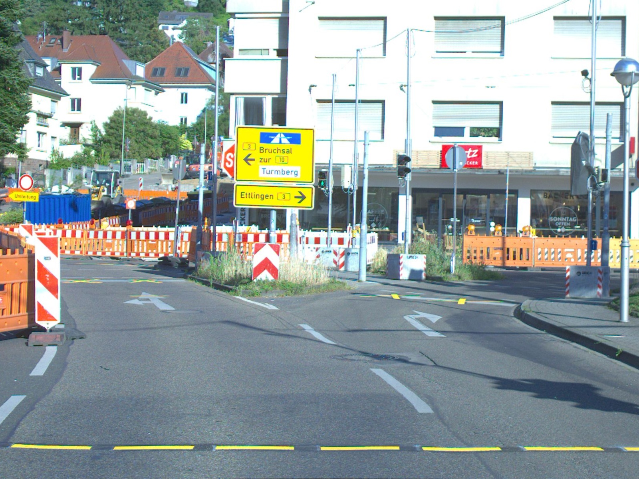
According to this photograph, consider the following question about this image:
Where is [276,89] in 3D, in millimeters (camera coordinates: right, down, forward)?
(-1610, -5513, 50600)

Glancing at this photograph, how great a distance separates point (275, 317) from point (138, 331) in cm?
288

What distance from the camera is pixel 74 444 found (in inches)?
362

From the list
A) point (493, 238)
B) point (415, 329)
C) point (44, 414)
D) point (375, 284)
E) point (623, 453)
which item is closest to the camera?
point (623, 453)

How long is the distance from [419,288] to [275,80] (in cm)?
2282

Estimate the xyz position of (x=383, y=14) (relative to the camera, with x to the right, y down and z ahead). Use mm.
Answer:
(2327, -8030, 49240)

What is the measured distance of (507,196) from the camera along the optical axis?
2088 inches

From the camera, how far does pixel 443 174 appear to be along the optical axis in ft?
157

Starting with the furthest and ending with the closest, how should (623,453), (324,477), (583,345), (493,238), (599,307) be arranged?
(493,238)
(599,307)
(583,345)
(623,453)
(324,477)

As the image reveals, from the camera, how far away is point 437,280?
32.7m

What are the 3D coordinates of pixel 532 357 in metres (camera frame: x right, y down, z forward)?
(2.40, 1.32, 15.42)

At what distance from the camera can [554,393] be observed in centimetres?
1221

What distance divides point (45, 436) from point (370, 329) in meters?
10.3

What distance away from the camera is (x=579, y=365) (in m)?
14.7

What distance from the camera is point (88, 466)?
842 cm

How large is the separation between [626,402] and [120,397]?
431cm

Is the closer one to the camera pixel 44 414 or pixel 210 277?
pixel 44 414

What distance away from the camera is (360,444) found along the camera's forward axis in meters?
9.30

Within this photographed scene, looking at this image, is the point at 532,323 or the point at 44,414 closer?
the point at 44,414

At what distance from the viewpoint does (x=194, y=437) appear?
941 cm

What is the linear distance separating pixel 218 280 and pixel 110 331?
11.7 m

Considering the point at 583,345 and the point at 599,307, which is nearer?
the point at 583,345

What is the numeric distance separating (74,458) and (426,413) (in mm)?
3247
